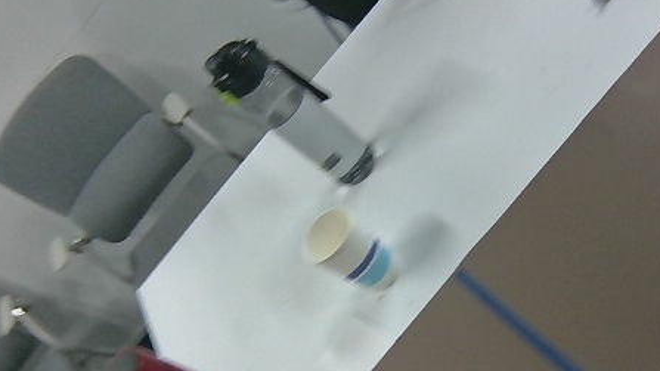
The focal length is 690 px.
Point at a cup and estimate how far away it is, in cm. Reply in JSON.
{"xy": [340, 247], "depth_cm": 74.1}
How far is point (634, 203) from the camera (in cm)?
48.7
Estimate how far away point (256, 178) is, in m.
1.133
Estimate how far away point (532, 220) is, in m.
0.540
